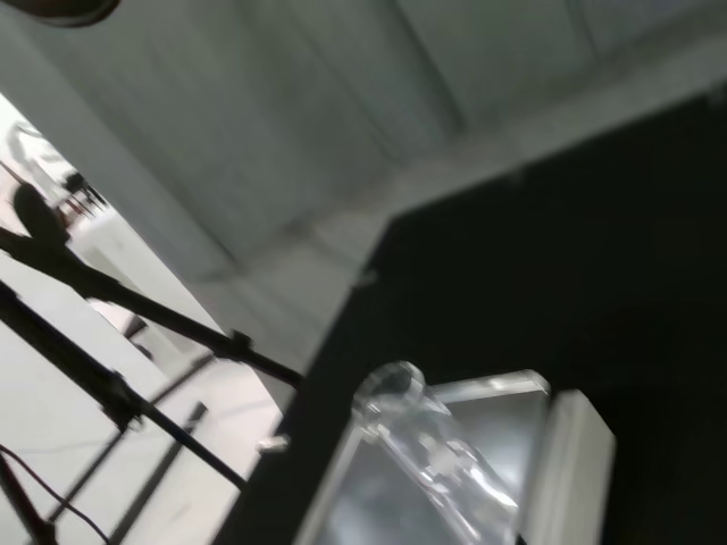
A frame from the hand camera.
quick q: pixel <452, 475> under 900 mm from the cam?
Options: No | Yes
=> Yes
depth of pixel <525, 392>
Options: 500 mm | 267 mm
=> 500 mm
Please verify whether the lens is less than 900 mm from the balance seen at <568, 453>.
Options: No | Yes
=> Yes
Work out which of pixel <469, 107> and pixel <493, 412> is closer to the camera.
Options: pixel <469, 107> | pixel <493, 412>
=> pixel <493, 412>
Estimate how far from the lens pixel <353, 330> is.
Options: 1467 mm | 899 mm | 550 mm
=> 899 mm
